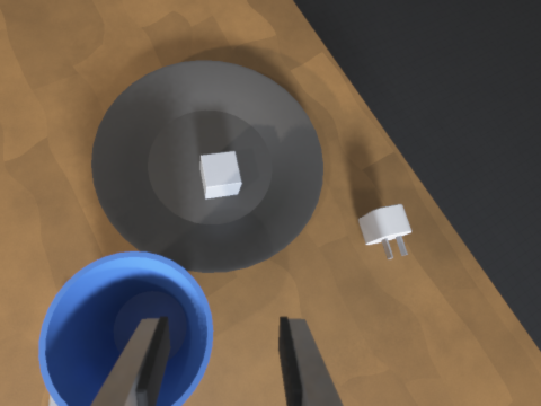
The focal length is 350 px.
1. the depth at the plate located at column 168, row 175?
28.8 centimetres
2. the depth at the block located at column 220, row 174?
26.9 centimetres
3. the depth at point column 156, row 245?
25.6 centimetres
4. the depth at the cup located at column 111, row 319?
23.8 centimetres
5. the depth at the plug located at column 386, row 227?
27.9 centimetres
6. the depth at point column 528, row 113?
162.2 centimetres
